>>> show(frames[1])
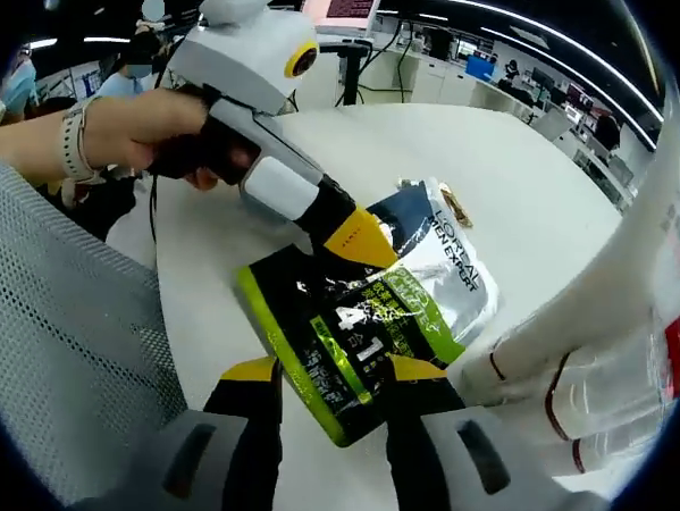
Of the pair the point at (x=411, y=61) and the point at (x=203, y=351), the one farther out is the point at (x=411, y=61).
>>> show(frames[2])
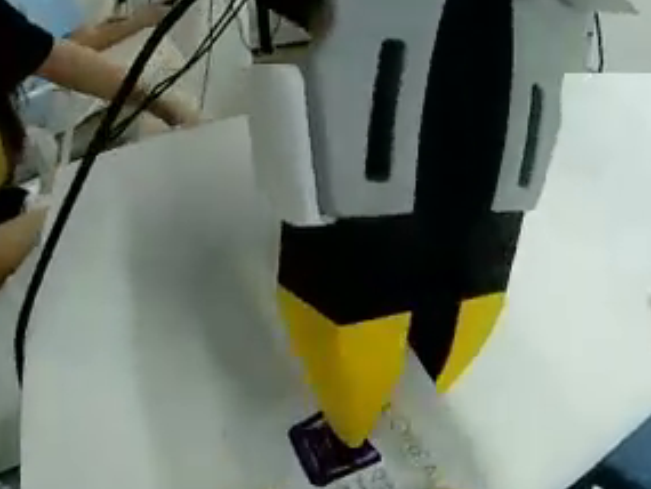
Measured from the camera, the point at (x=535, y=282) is 180mm away.
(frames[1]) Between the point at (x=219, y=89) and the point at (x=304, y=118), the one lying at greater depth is the point at (x=304, y=118).
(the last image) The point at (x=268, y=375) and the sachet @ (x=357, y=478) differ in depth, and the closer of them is the sachet @ (x=357, y=478).
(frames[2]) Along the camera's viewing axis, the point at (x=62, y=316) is 178mm out.
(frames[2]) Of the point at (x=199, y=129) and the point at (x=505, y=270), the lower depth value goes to the point at (x=505, y=270).
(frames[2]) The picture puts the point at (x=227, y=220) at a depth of 221mm.
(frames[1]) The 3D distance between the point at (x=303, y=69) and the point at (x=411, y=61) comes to 3623mm.
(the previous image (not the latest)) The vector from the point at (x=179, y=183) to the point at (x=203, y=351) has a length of 191mm.
